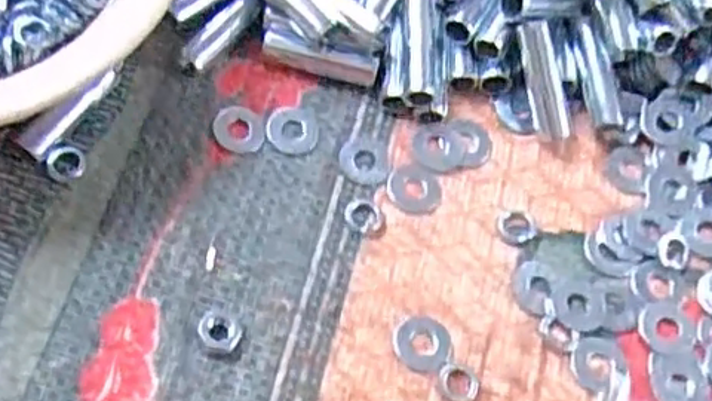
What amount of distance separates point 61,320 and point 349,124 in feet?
0.40

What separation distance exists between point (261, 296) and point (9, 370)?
0.08 m

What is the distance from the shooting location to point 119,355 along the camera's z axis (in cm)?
25.5

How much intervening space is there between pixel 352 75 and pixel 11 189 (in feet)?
0.42

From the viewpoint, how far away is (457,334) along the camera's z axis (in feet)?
0.92

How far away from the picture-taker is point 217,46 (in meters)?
0.30

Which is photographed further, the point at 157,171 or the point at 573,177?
the point at 573,177

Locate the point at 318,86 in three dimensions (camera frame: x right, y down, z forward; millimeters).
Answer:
(-14, -42, 312)

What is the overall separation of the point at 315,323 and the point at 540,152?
0.351 feet

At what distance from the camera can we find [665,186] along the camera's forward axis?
12.45 inches

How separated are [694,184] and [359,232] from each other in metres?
0.12

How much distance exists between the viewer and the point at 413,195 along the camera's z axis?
0.30 metres

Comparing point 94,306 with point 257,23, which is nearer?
point 94,306

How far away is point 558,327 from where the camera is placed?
0.947 ft

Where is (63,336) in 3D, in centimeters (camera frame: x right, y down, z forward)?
(-9.0, 4.2, 25.3)

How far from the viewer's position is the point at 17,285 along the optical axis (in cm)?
25.6

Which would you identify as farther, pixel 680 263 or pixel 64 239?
pixel 680 263

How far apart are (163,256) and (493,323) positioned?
4.37 inches

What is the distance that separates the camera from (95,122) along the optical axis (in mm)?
285

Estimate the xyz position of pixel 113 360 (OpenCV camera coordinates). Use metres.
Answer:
(-0.074, 0.049, 0.254)

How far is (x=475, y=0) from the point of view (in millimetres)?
319
